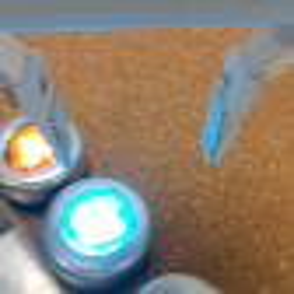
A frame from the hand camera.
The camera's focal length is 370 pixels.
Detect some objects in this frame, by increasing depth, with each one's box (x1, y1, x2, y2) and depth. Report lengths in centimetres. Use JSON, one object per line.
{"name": "round gray object", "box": [42, 178, 150, 290], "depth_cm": 21.4}
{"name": "round blue light", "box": [60, 189, 136, 256], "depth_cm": 22.1}
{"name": "round gray object", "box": [0, 116, 88, 203], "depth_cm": 24.4}
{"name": "round orange light", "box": [4, 122, 56, 172], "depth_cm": 25.2}

